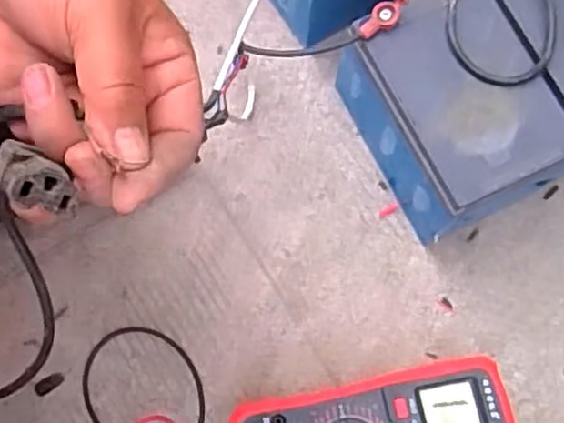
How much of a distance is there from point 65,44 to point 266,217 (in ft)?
1.035

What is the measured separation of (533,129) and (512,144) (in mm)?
18

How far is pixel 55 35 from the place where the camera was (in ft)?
0.808

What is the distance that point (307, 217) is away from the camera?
55.1cm

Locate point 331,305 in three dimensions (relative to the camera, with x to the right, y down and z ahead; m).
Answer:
(0.037, 0.071, 0.533)

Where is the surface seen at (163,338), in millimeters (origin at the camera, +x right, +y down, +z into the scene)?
(-89, 95, 520)

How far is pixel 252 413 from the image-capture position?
0.472m

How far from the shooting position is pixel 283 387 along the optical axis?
513 millimetres

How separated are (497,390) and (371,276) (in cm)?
12.1

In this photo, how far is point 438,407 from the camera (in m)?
0.471

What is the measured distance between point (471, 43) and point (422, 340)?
0.708ft

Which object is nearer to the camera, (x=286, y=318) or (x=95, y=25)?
(x=95, y=25)

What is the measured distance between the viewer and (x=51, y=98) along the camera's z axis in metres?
0.245

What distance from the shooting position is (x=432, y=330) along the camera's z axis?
531 millimetres

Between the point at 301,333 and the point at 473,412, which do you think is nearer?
the point at 473,412

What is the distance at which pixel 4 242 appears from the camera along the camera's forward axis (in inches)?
21.03

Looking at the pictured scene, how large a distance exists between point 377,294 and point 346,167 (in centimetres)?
10.4

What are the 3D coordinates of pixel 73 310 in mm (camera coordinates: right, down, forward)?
(-157, 75, 521)

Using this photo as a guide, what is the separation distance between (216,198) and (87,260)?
0.359 feet

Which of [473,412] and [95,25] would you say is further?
[473,412]

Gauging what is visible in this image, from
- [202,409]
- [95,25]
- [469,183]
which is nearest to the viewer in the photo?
[95,25]

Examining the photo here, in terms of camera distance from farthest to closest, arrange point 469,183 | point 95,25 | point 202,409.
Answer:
point 202,409
point 469,183
point 95,25

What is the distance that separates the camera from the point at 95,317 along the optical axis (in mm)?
521
